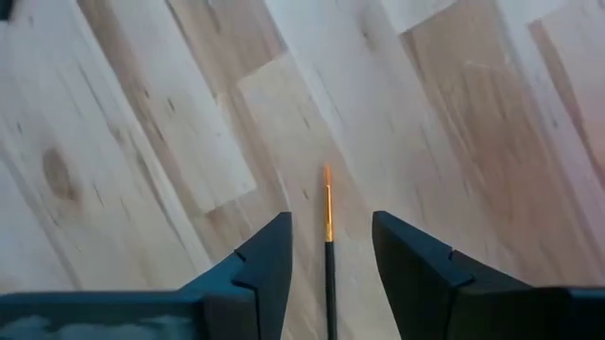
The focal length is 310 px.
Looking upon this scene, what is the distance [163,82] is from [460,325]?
16.0 centimetres

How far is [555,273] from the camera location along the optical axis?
0.431 feet

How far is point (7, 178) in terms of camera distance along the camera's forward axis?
0.604 ft

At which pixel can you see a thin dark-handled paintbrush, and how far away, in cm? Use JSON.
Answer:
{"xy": [328, 202], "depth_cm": 14.6}

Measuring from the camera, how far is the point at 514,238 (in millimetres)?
133

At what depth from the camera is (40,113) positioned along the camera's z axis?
172 mm

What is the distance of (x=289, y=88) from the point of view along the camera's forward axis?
5.60 inches

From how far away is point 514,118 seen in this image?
0.126 meters

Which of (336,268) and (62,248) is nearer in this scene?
(336,268)

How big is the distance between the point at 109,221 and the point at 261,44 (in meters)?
0.131

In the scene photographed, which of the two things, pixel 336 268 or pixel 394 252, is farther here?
pixel 336 268

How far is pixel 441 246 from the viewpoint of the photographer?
0.247ft

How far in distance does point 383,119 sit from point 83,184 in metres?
0.169

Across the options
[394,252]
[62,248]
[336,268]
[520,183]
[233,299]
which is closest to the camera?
[233,299]

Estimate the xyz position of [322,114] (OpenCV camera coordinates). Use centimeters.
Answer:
(0.6, -2.6, 14.1)

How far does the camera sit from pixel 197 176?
6.23 inches

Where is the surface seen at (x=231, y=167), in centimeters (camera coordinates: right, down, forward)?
(-3.9, -0.1, 15.4)
